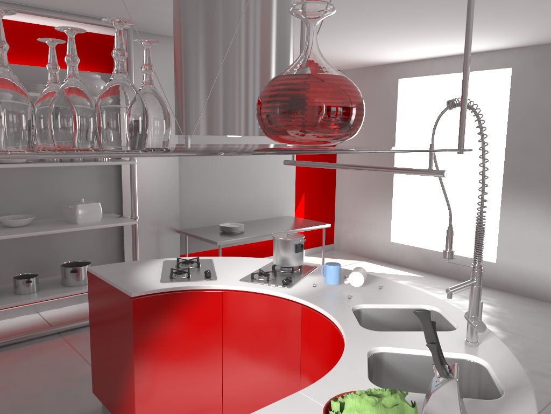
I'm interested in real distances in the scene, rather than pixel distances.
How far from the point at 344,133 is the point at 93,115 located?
1.50ft

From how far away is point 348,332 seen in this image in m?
1.91

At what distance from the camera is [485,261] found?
212 inches

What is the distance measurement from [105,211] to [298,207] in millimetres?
2816

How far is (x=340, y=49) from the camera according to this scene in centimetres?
518

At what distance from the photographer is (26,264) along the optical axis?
13.4 ft

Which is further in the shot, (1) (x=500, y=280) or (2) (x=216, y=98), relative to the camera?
(1) (x=500, y=280)

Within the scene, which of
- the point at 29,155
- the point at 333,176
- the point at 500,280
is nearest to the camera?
the point at 29,155

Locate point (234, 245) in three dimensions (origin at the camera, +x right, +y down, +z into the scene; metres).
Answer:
(-0.47, 0.44, 5.52)

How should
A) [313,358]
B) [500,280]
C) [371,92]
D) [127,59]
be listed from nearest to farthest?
[313,358], [127,59], [500,280], [371,92]

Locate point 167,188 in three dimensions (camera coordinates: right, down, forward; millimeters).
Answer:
(-1088, -186, 4788)

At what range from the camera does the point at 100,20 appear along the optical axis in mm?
3908

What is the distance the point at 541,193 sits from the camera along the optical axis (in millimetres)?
4887

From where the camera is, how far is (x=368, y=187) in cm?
655

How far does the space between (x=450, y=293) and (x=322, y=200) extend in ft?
17.1

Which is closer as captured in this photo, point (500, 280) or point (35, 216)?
point (35, 216)

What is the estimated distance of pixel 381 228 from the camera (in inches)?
254

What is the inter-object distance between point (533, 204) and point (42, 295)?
4712 millimetres

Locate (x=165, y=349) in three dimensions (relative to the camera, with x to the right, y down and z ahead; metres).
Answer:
(-0.57, 0.74, 2.48)

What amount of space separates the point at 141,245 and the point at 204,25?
287 centimetres

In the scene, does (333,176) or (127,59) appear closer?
(127,59)

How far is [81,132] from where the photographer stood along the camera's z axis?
570 mm

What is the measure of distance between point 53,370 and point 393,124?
4.72 m
